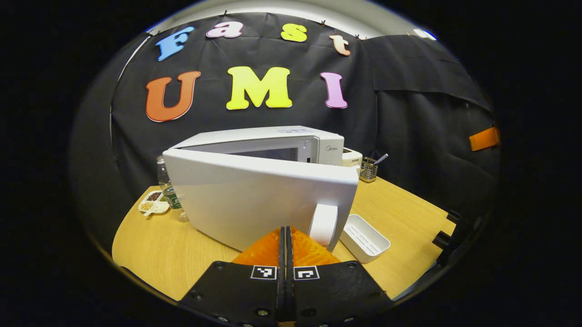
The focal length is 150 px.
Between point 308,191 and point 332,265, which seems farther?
point 308,191

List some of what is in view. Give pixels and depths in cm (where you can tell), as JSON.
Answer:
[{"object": "white handle", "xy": [323, 225], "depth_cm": 11.5}, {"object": "bottle", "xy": [169, 186], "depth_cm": 27.0}, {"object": "snack dish", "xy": [152, 204]}, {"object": "white microwave", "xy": [291, 141], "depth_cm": 30.3}, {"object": "white tray", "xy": [363, 236], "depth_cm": 26.9}]

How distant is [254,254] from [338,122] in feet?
2.902

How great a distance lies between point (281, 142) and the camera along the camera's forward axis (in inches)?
11.68

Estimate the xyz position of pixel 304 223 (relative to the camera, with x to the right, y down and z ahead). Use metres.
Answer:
(0.017, 0.072, 0.149)

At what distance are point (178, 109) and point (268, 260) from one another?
73.0cm

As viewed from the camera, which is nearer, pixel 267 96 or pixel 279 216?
pixel 279 216

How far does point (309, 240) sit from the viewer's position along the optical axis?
10.9cm

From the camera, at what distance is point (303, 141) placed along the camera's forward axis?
0.312 meters

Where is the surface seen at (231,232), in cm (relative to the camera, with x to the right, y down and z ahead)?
(-9.6, 12.4, 20.3)

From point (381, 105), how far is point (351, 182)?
1092 mm

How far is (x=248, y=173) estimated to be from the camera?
139mm

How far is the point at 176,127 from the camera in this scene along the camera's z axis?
490 mm

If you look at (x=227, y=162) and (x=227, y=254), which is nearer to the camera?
(x=227, y=162)

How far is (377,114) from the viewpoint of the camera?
2.956ft

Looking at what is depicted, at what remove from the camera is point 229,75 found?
533 mm

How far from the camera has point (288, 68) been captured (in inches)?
24.97

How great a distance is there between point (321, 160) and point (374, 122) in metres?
0.893
